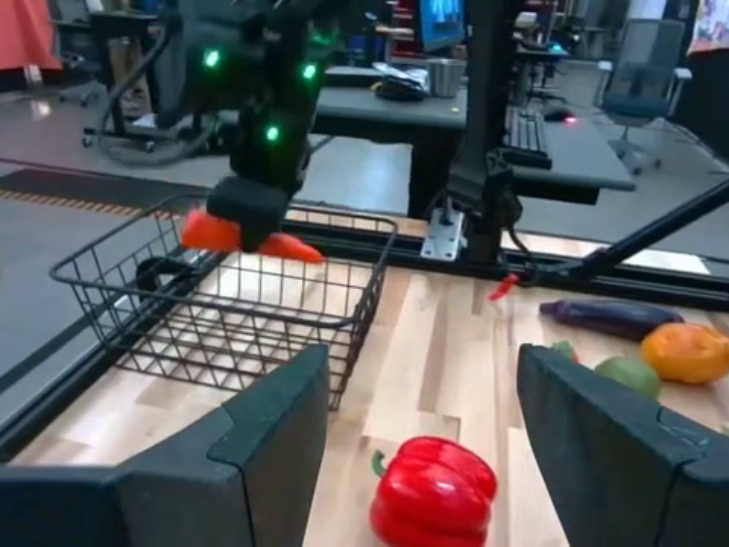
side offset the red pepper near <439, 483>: Right by 1.1 inches.
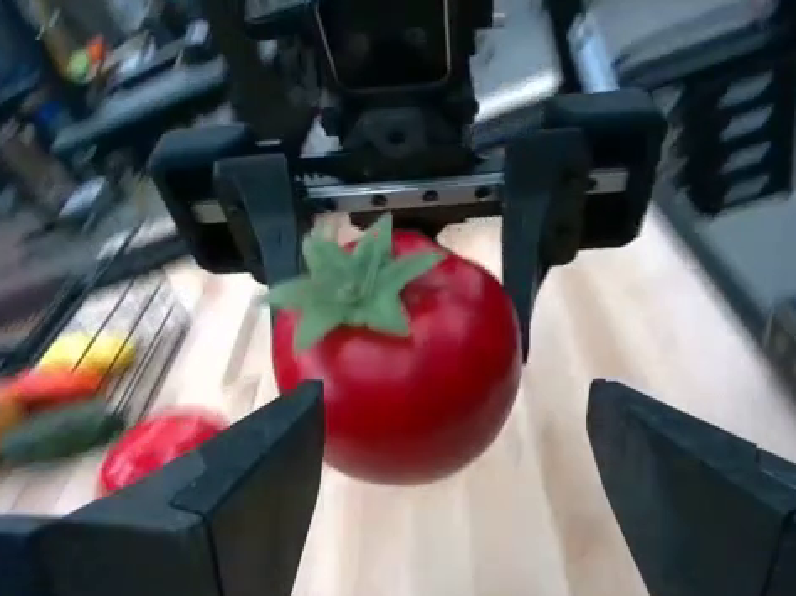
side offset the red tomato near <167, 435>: Left by 6.7 inches.
